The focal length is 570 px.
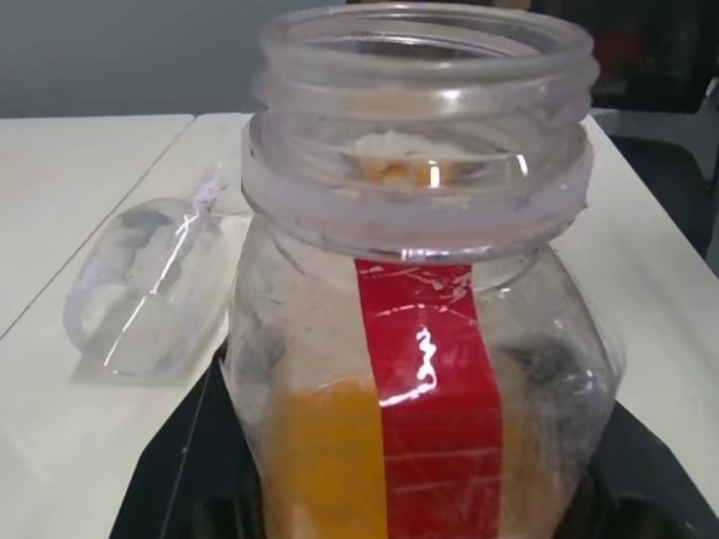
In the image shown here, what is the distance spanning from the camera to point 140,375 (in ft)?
0.90

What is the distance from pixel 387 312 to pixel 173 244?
0.24 meters

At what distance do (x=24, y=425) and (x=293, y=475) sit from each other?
0.25 m

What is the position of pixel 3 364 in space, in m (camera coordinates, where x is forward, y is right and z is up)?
(0.287, -0.188, -0.050)

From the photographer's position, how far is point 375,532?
0.06m

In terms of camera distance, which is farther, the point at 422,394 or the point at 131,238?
the point at 131,238

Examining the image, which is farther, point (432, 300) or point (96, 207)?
point (96, 207)

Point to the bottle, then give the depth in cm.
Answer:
[425,368], 5.7 cm

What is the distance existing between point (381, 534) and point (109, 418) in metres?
0.23

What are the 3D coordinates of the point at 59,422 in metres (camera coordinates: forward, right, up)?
(0.252, -0.139, -0.071)

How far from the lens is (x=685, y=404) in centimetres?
25.5

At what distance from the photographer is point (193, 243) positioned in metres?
0.29

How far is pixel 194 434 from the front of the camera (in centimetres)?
6.5

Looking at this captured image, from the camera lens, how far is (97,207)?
0.44 metres

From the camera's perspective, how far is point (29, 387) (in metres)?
0.27

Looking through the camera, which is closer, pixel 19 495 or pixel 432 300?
pixel 432 300

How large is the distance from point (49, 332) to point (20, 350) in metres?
0.02

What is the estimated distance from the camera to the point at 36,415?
10.08 inches
